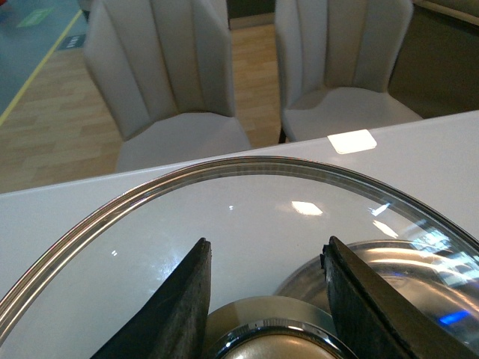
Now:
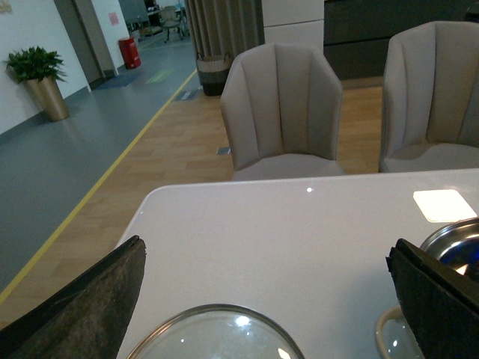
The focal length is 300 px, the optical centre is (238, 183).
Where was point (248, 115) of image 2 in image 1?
[126, 73]
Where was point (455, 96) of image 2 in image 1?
[348, 37]
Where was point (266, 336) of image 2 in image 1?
out of view
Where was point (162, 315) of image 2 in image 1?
out of view
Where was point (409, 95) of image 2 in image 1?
[303, 38]
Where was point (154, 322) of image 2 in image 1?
out of view
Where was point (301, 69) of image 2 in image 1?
[181, 11]
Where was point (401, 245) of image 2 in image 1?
on the gripper
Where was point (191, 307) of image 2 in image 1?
out of view
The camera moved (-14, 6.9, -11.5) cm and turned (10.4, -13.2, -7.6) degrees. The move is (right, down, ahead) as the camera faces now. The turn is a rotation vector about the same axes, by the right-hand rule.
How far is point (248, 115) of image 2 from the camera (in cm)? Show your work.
Match in image 1: (126, 73)
Lens distortion: small
Corrected for the turn = (126, 73) rotated by (-10.4, 13.2, 7.6) degrees = (213, 127)
Shift in x = 213 - 248 = -35 px
Pixels from centre = 213 - 238 = -25 px
Depth = (focal length * move right - pixels from centre * move ahead) / shift = (300 * (-14) - (-25) * (-11.5)) / (-35) = (-4200 - 287.5) / (-35) = -4487.5 / (-35) = 128.2 cm
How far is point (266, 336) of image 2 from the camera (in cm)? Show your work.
Match in image 1: out of view, so can't triangulate
Depth: about 37.8 cm
